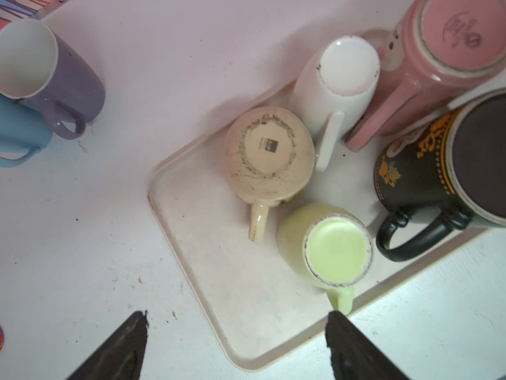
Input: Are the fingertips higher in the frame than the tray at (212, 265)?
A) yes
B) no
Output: B
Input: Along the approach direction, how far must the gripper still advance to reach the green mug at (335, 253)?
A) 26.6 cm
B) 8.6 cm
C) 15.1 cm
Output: B
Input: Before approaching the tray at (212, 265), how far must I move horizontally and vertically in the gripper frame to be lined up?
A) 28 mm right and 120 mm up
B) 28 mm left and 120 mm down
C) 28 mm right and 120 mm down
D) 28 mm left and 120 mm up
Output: B
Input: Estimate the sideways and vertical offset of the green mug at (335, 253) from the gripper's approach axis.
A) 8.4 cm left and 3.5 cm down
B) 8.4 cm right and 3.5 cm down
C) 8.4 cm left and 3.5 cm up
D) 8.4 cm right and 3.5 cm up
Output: B
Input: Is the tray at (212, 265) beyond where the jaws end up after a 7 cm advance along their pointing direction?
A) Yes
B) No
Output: A
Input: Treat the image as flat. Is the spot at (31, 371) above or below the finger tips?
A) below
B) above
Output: A
